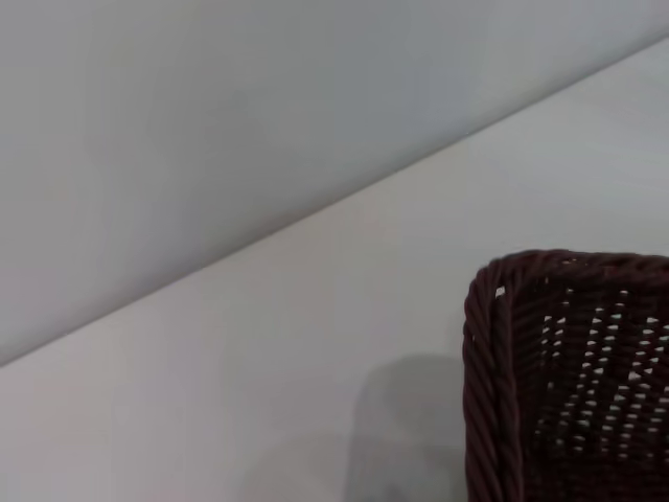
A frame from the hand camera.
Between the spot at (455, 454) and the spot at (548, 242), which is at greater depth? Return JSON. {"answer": "spot at (548, 242)"}
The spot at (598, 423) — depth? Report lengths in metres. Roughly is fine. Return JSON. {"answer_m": 0.31}
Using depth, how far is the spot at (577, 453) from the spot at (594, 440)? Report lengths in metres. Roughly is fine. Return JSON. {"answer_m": 0.01}
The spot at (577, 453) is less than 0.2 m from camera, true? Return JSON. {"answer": false}
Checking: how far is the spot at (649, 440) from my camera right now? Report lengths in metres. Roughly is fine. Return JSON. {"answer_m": 0.31}
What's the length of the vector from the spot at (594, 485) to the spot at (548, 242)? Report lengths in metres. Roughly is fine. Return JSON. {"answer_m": 0.17}
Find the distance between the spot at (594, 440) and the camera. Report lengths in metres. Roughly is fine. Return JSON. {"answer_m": 0.31}
